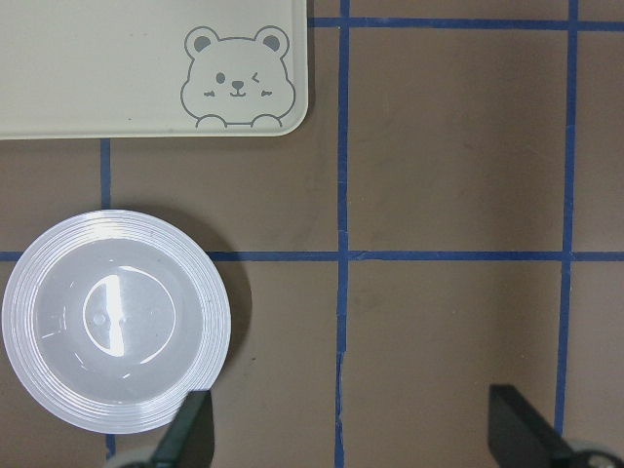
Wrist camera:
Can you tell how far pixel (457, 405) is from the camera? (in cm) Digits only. 48.9
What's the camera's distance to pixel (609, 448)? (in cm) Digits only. 49.5
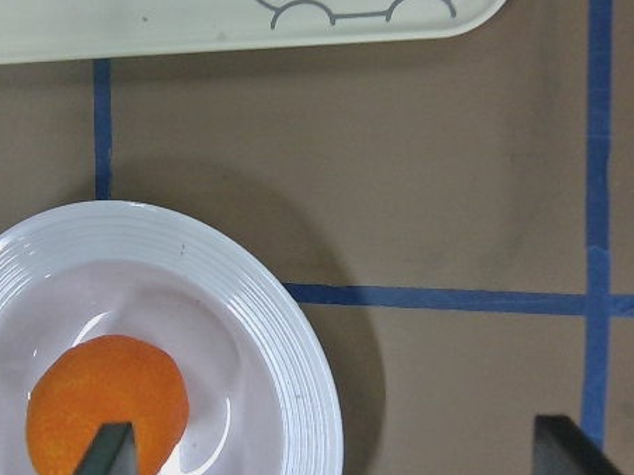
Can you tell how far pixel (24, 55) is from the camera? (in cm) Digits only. 33.7
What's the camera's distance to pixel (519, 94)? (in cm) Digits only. 30.0
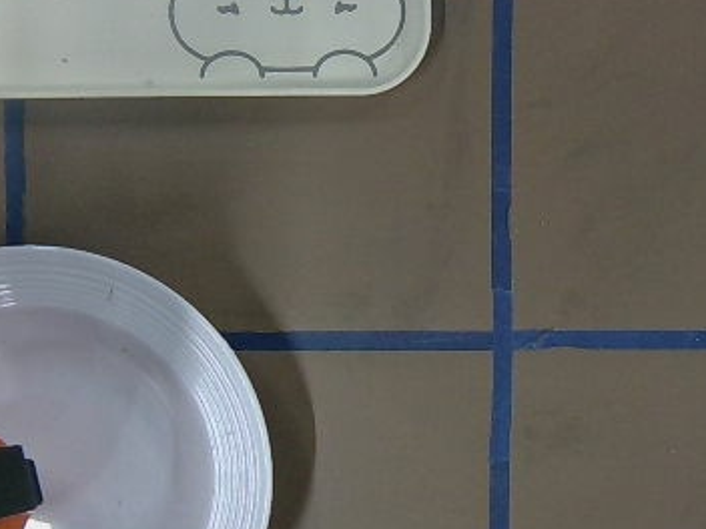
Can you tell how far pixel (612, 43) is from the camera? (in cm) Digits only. 46.2
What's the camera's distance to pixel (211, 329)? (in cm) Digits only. 44.7
